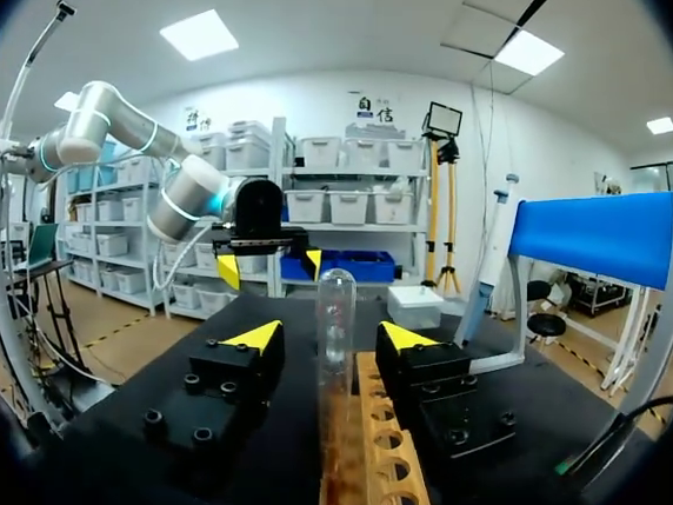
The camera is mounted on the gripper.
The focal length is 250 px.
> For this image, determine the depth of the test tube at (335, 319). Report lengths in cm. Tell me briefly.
The test tube at (335, 319) lies at roughly 12.5 cm from the camera.
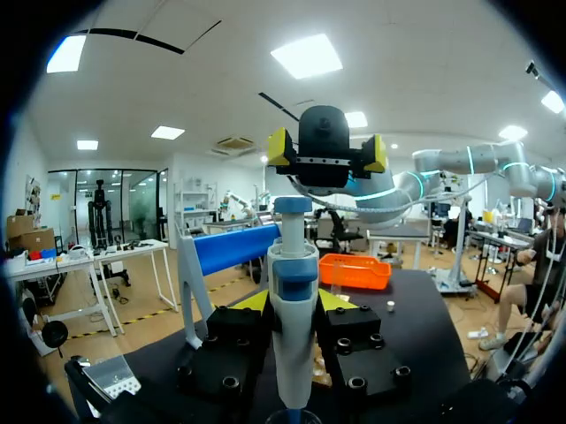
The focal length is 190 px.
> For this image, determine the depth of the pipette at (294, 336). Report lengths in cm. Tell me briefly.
The pipette at (294, 336) lies at roughly 10.1 cm from the camera.
